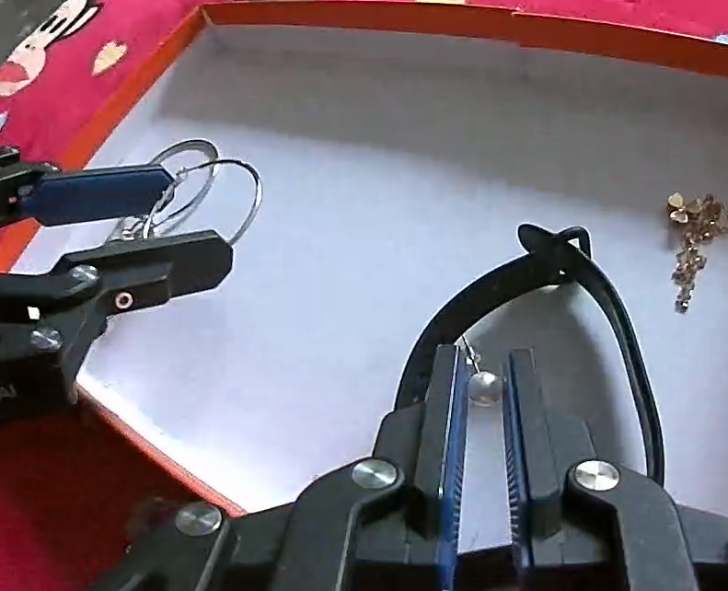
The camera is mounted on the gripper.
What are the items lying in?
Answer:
They are lying in a shallow box with a pale inside, set on a patterned cloth.
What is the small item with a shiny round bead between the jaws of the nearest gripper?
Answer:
It looks like an earring with a pearl-like bead.
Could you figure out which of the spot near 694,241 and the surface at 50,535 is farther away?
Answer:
The surface at 50,535
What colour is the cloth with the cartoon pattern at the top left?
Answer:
Pinkish red
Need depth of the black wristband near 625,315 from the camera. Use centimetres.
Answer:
13.6 centimeters
